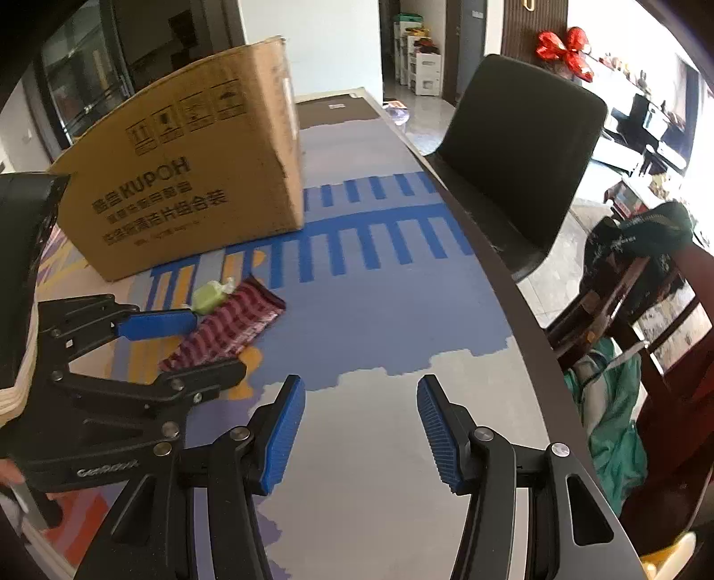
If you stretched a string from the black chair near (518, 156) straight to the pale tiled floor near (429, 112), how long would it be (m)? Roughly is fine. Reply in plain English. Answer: The distance is about 2.50 m.
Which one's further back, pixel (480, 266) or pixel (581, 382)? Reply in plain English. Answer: Pixel (581, 382) is the farther one.
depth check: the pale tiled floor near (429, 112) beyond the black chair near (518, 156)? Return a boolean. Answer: True
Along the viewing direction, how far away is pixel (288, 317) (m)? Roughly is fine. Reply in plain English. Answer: About 0.17 m from the camera.
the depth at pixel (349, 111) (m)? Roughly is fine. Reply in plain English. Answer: Its depth is about 0.38 m.
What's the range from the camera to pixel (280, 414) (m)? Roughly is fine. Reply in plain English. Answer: About 0.09 m from the camera.
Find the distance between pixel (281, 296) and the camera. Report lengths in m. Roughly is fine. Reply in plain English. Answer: I'd say 0.18 m.
